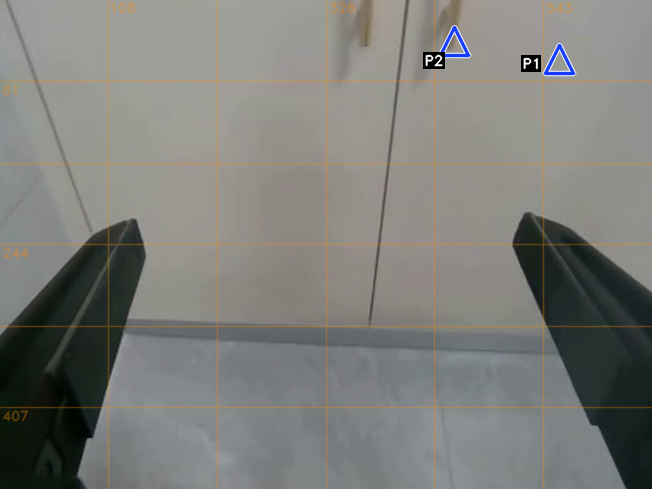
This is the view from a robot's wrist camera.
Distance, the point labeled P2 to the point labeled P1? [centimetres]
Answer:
around 10.9 cm
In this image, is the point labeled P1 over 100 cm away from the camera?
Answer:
no
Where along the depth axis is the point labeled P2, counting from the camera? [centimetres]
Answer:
around 46.7 cm
